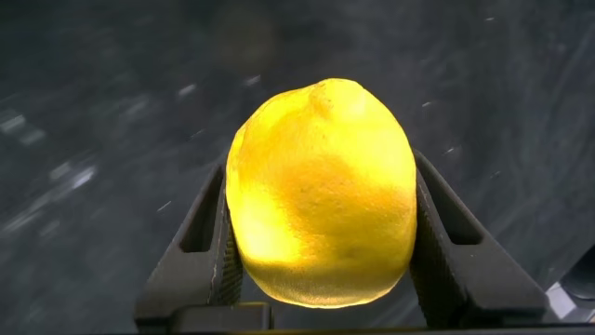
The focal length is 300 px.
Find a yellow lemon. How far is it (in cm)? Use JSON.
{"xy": [321, 185], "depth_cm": 7.4}
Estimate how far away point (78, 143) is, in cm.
14.6
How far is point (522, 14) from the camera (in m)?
0.254
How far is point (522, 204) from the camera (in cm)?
30.1
